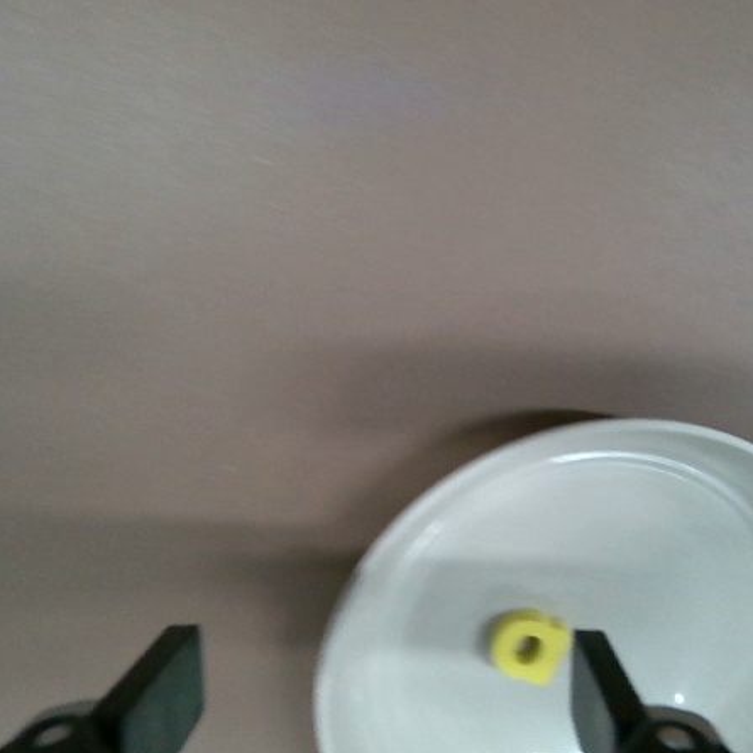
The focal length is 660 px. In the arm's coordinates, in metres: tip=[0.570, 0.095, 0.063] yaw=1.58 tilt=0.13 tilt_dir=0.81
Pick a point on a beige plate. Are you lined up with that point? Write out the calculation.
Beige plate: pixel (736, 491)
Going straight down, the gripper lands at: (386, 563)
Error right in the picture ≈ 0.123 m
Error up in the picture ≈ 0.016 m
Picture right, in the arm's axes = (cos(yaw), sin(yaw)) = (cos(1.58), sin(1.58)) = (-0.009, 1.000)
Picture up, in the arm's axes = (-sin(yaw), cos(yaw)) = (-1.000, -0.009)
Move = error right × picture right + error up × picture up = 0.123 × (-0.009, 1.000) + 0.016 × (-1.000, -0.009) = (-0.017, 0.123) m
Goal = tip + move = (0.570, 0.095) + (-0.017, 0.123) = (0.553, 0.218) m
Length of the move = √((-0.017)² + 0.123²) = 0.124 m
Lined up (within 0.02 m)? 0.124 ≥ 0.02, so no
